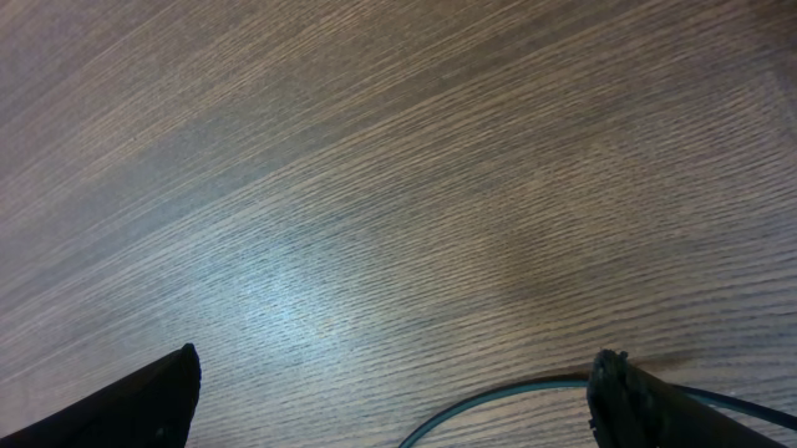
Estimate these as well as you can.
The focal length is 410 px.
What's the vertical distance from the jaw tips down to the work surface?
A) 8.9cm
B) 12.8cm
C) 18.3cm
A)
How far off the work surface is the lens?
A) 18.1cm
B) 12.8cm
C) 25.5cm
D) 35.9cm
A)
